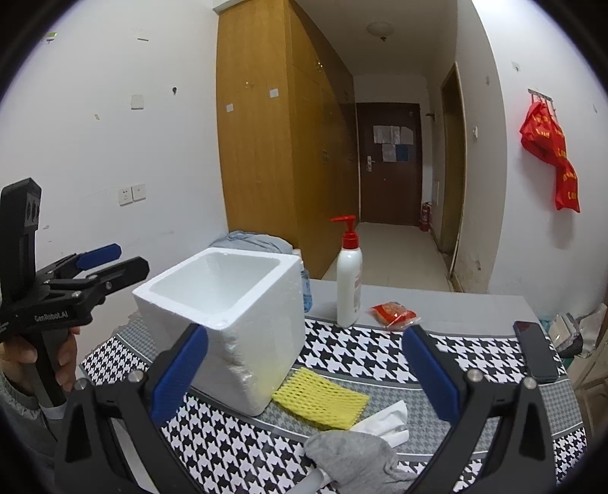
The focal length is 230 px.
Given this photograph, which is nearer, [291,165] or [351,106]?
[291,165]

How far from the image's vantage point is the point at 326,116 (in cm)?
186.0

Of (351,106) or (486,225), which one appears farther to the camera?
(351,106)

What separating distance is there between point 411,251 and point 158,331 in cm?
276.7

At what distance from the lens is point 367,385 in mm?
281

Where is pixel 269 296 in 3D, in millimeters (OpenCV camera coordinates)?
(-37, 40, 245)

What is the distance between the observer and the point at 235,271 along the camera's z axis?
1.169 feet

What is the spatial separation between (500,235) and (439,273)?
117.7cm

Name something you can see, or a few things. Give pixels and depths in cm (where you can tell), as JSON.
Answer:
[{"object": "white pump bottle", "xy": [349, 293], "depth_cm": 37.7}, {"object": "red snack packet", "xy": [393, 314], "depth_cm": 39.1}, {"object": "dark phone", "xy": [536, 352]}, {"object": "white tissue", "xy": [388, 416], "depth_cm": 20.6}, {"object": "blue-capped bottle", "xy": [306, 293]}, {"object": "yellow foam net", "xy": [321, 399]}]

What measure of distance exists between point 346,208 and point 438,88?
6.626 ft

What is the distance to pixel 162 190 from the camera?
1105mm

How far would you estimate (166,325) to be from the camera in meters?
0.220

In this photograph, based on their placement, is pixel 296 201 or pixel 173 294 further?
pixel 296 201

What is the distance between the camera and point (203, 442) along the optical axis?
0.657 ft

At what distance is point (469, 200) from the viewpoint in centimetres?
145.2

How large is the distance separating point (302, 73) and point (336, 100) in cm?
98.1

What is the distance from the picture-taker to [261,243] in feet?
4.890

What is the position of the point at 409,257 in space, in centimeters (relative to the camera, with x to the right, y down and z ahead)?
(116.6, -1.4, 242.1)
